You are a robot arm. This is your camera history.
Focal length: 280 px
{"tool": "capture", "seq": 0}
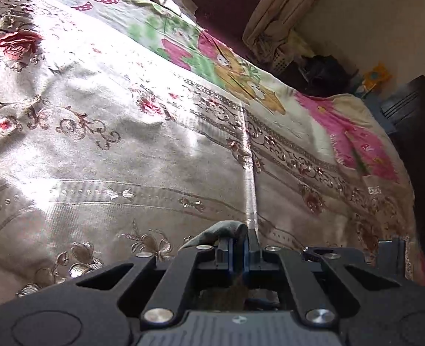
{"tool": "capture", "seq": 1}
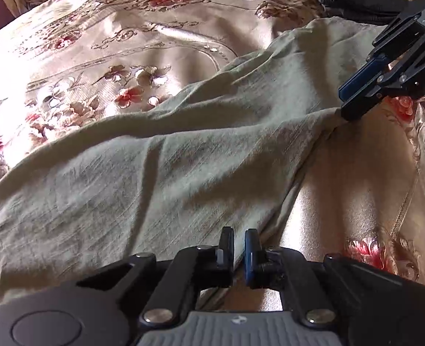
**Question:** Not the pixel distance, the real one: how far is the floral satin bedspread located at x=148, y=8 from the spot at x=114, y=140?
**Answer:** 472 millimeters

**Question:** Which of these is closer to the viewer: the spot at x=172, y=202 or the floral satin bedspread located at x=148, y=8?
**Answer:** the spot at x=172, y=202

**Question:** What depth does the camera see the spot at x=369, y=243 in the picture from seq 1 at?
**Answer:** 176 millimeters

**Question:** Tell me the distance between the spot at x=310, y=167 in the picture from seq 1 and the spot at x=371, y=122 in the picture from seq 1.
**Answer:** 125 millimeters

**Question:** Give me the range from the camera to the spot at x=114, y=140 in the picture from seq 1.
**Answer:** 250 millimeters

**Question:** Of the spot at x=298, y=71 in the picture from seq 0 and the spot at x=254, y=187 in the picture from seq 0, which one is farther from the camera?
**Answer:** the spot at x=298, y=71 in the picture from seq 0

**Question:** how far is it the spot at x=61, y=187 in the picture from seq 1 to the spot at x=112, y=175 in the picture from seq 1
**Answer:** 52 millimeters

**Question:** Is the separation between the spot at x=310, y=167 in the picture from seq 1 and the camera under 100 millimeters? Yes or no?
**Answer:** no

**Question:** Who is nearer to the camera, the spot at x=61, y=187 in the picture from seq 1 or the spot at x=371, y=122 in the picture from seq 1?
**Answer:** the spot at x=61, y=187 in the picture from seq 1

